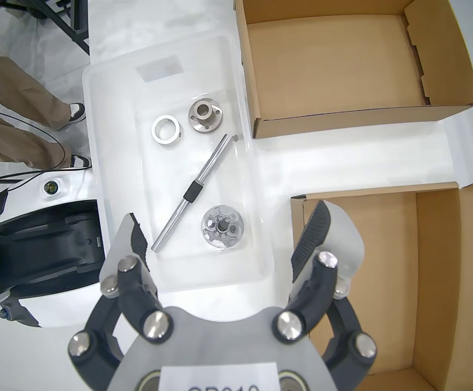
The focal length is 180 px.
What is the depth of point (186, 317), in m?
0.06
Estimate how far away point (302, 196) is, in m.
0.24
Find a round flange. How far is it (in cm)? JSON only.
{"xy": [206, 116], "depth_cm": 29.0}
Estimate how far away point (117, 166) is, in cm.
31.2
